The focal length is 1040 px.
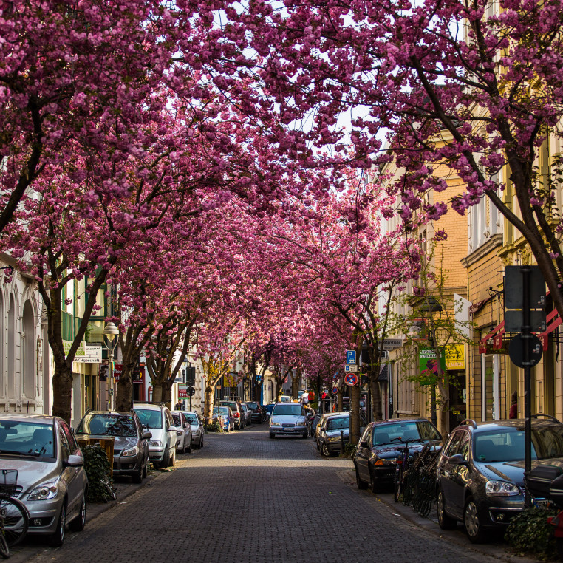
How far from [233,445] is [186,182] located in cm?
2955

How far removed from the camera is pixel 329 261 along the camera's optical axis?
3155 cm

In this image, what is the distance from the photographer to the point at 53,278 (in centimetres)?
1949

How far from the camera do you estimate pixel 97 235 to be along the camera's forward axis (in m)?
20.2

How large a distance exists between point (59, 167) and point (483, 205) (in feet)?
52.9

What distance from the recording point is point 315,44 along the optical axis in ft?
39.9

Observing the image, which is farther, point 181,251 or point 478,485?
point 181,251

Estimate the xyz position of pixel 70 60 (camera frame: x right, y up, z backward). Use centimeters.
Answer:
(-220, 231, -1089)

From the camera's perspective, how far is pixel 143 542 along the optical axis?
534 inches

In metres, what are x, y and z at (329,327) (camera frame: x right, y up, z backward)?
(1.79, -1.71, -38.76)

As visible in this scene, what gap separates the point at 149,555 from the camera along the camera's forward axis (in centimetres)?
1233

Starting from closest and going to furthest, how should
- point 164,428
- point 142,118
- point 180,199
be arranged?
1. point 142,118
2. point 180,199
3. point 164,428

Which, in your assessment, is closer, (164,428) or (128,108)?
(128,108)

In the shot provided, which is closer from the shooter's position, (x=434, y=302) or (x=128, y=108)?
(x=128, y=108)

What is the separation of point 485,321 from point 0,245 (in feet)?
52.5

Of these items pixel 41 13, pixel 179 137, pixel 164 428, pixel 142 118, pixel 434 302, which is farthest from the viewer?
pixel 164 428

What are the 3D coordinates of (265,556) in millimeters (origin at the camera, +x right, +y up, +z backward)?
(-184, -3185, -12109)

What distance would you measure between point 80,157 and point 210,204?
10.6ft

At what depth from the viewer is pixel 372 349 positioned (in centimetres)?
3153

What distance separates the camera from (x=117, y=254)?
18.2m

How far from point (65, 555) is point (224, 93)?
6125 mm

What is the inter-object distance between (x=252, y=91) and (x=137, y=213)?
2.86 metres

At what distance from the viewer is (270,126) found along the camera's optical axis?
1346 cm
